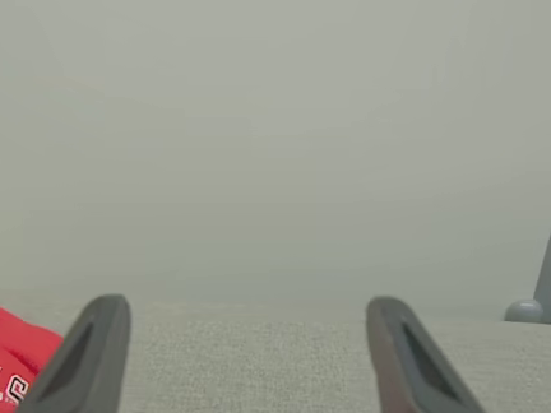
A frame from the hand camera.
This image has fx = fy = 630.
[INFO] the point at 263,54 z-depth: 25.0 inches
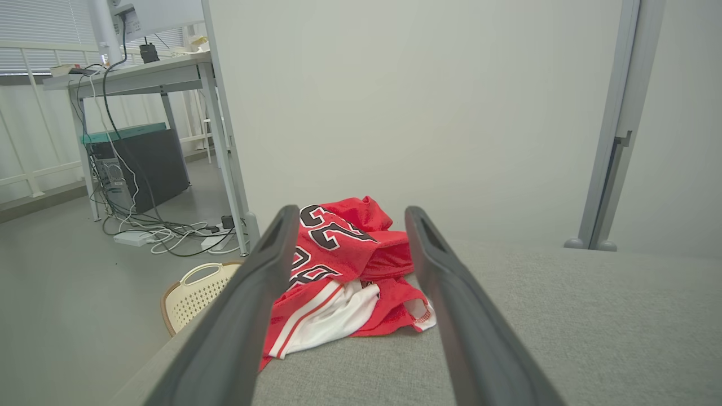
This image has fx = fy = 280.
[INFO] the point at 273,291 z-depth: 3.1 inches
